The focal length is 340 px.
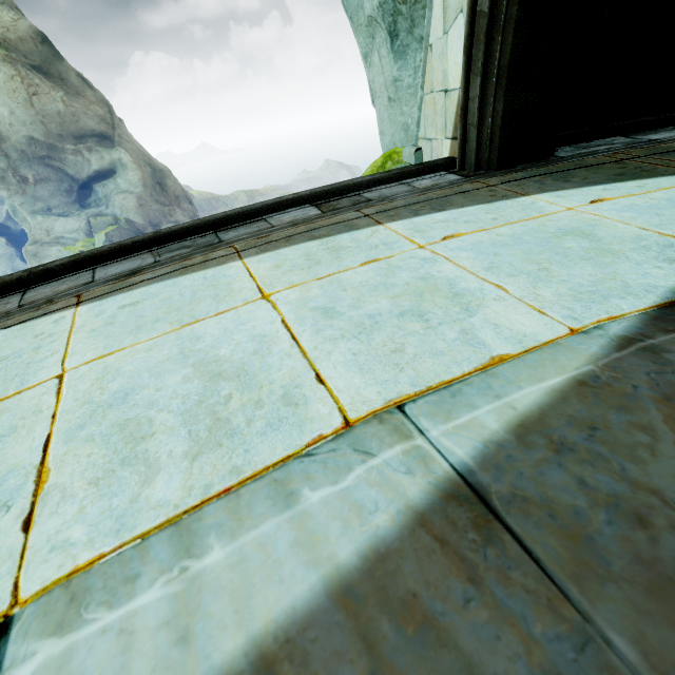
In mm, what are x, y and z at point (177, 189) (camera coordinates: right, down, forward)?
(-17695, -16410, 37375)

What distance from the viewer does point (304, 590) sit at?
56 cm

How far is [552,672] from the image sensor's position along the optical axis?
43cm

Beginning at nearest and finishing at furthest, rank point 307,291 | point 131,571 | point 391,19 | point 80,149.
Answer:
point 131,571
point 307,291
point 391,19
point 80,149

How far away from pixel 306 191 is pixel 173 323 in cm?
226

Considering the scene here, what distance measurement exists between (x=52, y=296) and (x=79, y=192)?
41.8 m

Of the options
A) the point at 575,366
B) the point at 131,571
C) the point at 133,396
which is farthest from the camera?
the point at 133,396

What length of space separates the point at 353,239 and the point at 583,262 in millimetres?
1165

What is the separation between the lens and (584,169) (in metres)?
2.41

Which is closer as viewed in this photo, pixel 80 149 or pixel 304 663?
pixel 304 663

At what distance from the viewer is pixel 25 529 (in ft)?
2.48

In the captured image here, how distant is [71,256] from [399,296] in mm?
2828

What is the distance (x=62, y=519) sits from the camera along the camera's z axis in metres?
0.76

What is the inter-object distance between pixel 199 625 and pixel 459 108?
3.62 metres

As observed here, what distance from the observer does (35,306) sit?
2100 millimetres

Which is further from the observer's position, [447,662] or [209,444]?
[209,444]

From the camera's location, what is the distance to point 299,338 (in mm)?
1220

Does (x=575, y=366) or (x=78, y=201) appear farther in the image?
(x=78, y=201)

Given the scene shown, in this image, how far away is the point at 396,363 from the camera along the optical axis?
1002 mm

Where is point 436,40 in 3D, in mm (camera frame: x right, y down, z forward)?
(940, -2831, 3219)

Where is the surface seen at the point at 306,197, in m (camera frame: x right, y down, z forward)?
(-0.29, -1.30, 3.13)

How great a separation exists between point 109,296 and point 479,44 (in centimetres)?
314

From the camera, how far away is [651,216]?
1.53 metres
